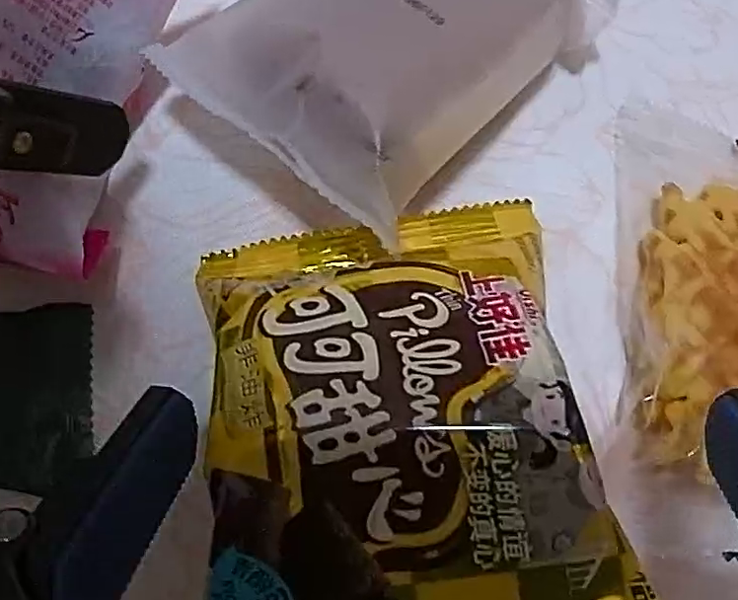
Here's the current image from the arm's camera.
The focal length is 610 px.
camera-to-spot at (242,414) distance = 10cm.
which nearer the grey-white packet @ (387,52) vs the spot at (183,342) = The grey-white packet @ (387,52).
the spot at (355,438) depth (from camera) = 9cm.
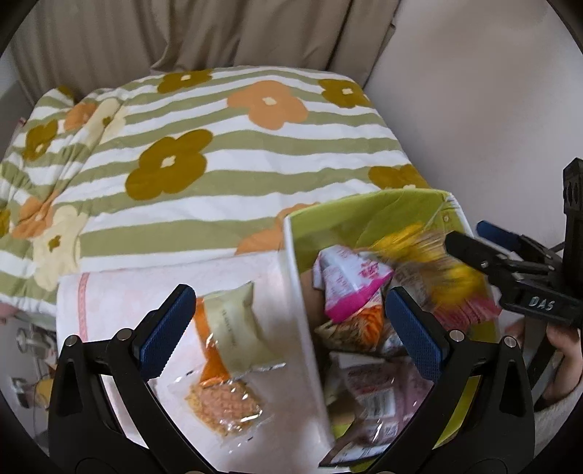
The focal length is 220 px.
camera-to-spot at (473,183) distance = 61cm.
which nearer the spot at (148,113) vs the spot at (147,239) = The spot at (147,239).
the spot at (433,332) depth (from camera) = 7cm.
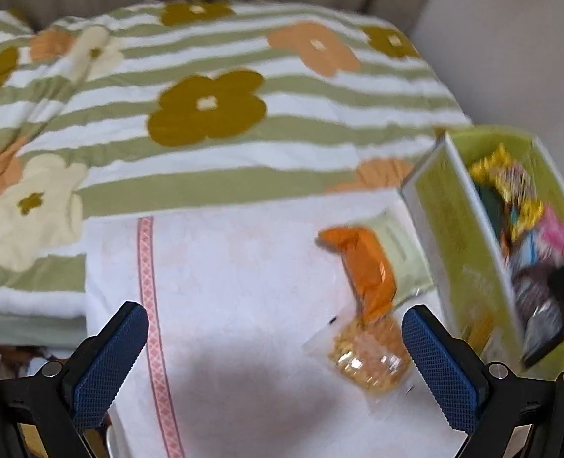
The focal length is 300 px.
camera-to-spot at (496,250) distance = 24cm.
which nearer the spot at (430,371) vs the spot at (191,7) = The spot at (430,371).
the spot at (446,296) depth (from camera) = 33cm.
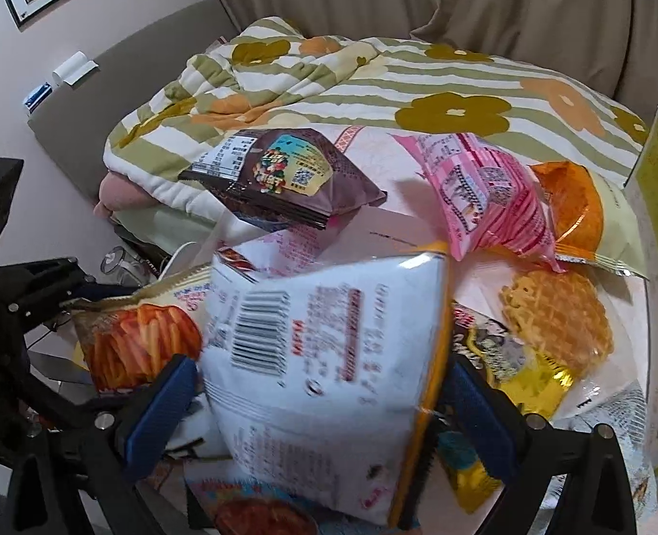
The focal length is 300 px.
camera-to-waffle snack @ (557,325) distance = 14cm.
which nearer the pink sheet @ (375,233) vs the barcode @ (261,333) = The barcode.
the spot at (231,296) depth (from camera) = 13cm.
